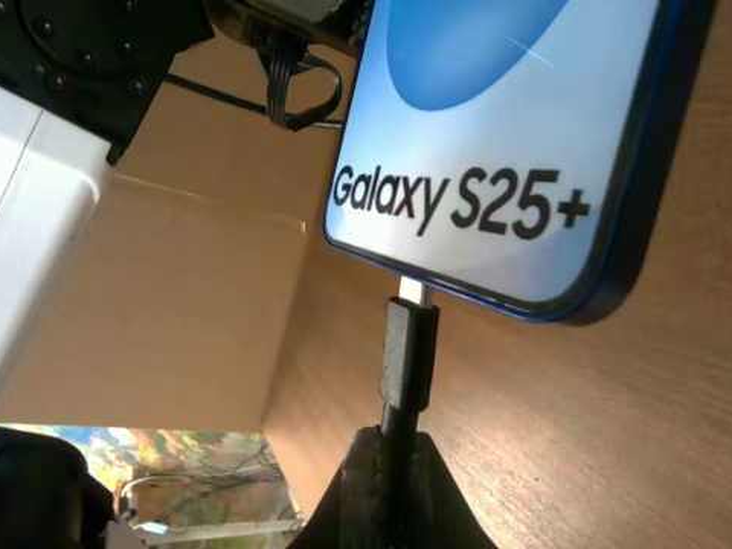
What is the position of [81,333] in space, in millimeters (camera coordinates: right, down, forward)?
(-420, 87, 763)

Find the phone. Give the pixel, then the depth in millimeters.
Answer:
(529, 138), 63 millimeters

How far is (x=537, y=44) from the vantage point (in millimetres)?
65

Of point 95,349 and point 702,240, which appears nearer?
point 702,240

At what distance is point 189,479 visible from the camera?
2382 millimetres

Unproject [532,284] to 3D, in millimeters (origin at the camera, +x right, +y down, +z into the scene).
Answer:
(20, 1, 59)

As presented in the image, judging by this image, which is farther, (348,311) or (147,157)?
(147,157)

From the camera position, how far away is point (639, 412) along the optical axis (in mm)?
304

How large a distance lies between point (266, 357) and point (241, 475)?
6.021ft

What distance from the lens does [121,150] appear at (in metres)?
0.200

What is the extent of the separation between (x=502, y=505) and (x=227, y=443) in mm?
2284

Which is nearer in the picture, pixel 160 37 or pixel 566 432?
pixel 160 37

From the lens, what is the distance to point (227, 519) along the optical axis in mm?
2475

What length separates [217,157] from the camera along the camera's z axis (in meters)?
0.789

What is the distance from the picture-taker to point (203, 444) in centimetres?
241.1

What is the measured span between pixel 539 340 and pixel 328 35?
0.303 meters

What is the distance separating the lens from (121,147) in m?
0.199

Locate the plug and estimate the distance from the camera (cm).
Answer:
[407, 359], 8.5 cm

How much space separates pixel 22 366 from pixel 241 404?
327mm
